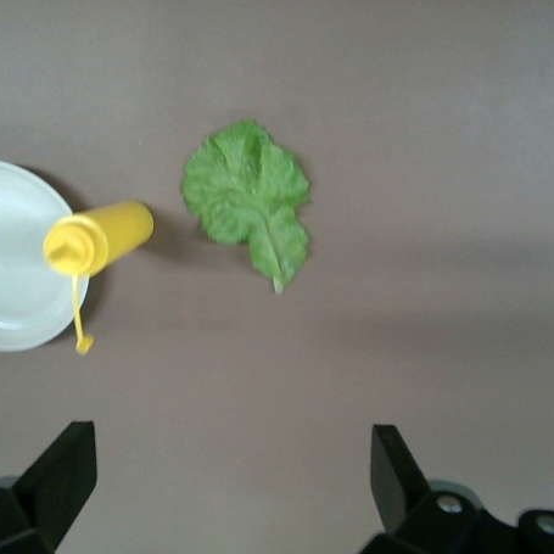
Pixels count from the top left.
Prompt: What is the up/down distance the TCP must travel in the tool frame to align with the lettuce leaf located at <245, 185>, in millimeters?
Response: 101 mm up.

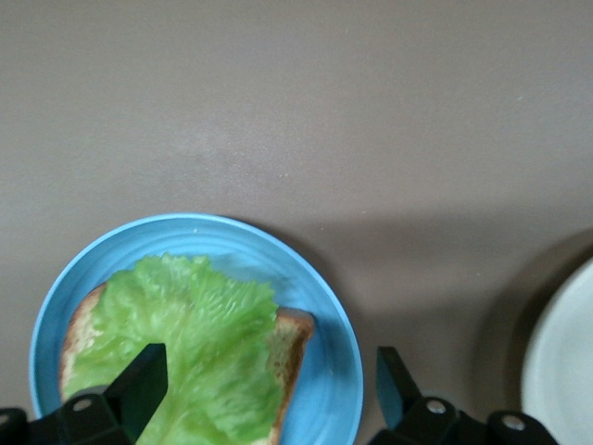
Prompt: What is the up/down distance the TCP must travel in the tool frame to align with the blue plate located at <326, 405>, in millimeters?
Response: 70 mm down.

